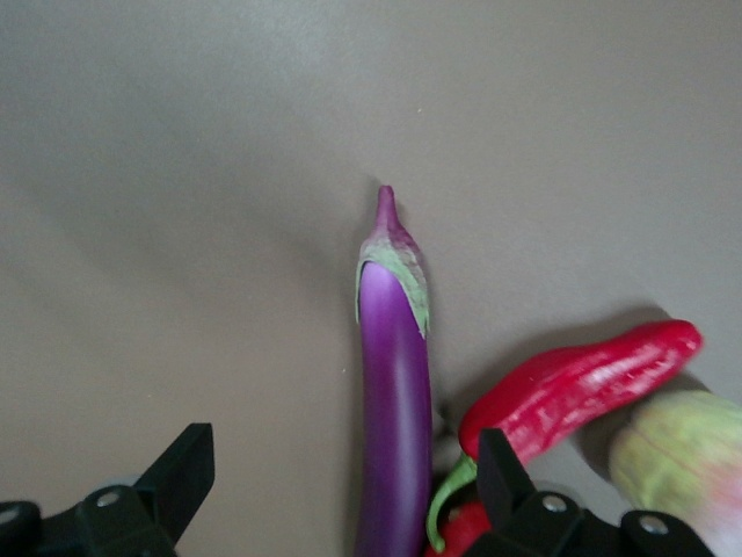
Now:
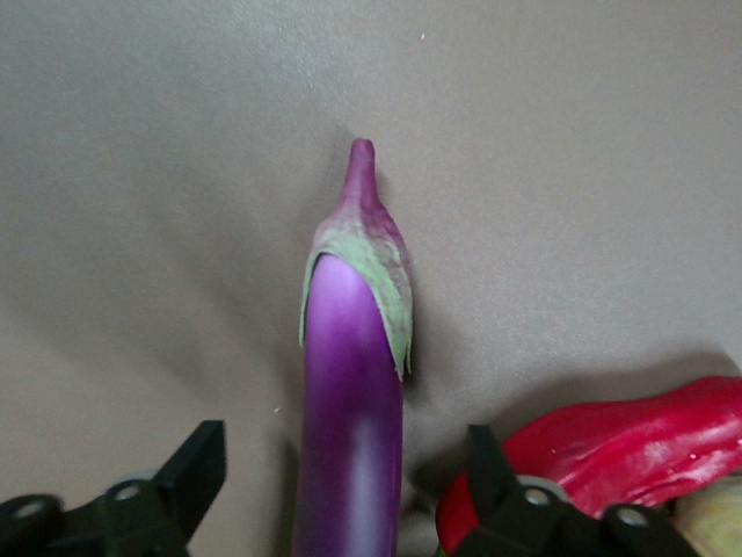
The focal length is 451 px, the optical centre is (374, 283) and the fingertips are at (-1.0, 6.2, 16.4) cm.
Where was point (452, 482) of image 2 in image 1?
[469, 410]
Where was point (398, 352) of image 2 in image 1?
[420, 320]
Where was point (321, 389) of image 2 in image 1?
[373, 355]
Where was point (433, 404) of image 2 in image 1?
[449, 356]
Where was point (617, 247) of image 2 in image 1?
[571, 238]
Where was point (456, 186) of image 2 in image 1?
[452, 207]
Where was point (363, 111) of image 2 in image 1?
[384, 164]
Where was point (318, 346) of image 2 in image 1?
[369, 323]
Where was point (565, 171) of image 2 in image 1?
[528, 189]
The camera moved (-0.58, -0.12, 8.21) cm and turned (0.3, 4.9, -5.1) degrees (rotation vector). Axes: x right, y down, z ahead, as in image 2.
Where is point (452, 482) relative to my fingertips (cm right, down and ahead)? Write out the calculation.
Match in image 1: (469, 410)
Lens distortion: small
Without the rotation = (469, 410) rotated by (-0.3, -4.9, 5.1) degrees = (418, 417)
Disparity in y = 417 - 482 = -65 px
Pixels from centre = 417 - 283 = 134 px
Depth = (focal length · move down - pixels from centre · move ahead) / disparity = (451 · (-0.12) - 134 · 8.21) / (-65) = (-54.12 - 1100.14) / (-65) = -1154.26 / (-65) = 17.8 cm
Right of the camera = (x - centre x) · depth / focal length = (452 - 374) · 17.8 / 451 = 3.1 cm
Down from the camera = (y - centre y) · depth / focal length = (482 - 283) · 17.8 / 451 = 7.9 cm
From the fingertips = (right, down, depth) - fingertips = (3.1, 7.9, 17.8) - (-1.0, 6.2, 16.4) = (4.1, 1.7, 1.4) cm
Between the fingers? no
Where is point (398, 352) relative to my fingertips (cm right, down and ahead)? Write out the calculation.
Match in image 1: (420, 320)
Lens distortion: small
Without the rotation = (420, 320) rotated by (-0.3, -4.9, 5.1) degrees = (378, 324)
Disparity in y = 324 - 352 = -28 px
Pixels from centre = 324 - 283 = 41 px
Depth = (focal length · move down - pixels from centre · move ahead) / disparity = (451 · (-0.12) - 41 · 8.21) / (-28) = (-54.12 - 336.61) / (-28) = -390.73 / (-28) = 14.0 cm
Right of the camera = (x - centre x) · depth / focal length = (398 - 374) · 14.0 / 451 = 0.7 cm
Down from the camera = (y - centre y) · depth / focal length = (352 - 283) · 14.0 / 451 = 2.1 cm
From the fingertips = (right, down, depth) - fingertips = (0.7, 2.1, 14.0) - (-1.0, 6.2, 16.4) = (1.7, -4.1, -2.4) cm
Between the fingers? no
